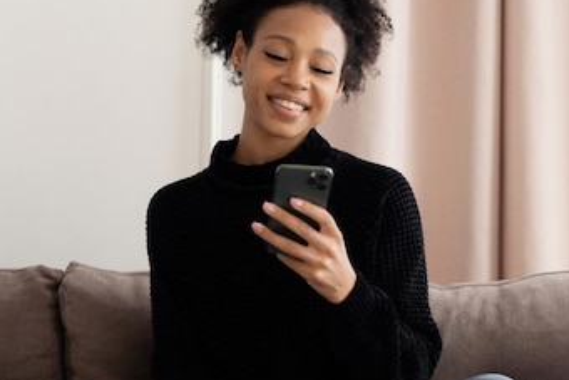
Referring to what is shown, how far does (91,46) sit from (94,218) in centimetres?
40

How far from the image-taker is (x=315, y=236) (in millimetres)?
1736

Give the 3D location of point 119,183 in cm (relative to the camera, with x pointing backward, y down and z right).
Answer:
(-277, -2, -38)

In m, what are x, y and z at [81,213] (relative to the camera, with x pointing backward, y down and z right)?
(-2.78, 0.05, -0.47)

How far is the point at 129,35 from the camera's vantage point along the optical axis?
280 cm

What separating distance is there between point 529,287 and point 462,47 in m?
0.73

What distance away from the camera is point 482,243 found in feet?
8.63

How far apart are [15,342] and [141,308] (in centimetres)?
25

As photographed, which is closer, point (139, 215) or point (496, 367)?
point (496, 367)

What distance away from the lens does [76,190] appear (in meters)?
2.78

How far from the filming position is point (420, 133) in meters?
2.72

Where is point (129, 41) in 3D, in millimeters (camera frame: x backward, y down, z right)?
(-2799, -348, -361)

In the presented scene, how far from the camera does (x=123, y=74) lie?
279 centimetres

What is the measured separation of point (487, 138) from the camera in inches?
104

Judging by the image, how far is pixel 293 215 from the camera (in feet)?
5.77

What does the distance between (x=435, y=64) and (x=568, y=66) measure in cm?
30

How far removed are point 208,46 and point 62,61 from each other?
2.07 feet

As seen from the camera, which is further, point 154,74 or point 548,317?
point 154,74

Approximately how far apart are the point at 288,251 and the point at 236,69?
54cm

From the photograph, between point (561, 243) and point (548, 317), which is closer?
point (548, 317)

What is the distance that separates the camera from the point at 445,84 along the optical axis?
271 cm
